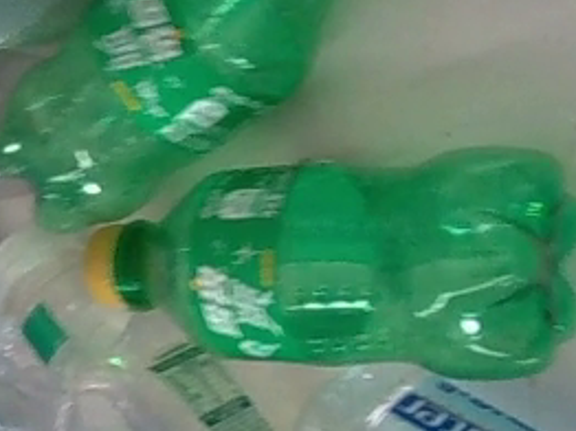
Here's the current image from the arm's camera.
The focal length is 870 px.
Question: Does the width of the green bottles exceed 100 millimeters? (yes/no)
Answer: No

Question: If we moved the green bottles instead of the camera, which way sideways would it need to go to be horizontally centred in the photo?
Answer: Left

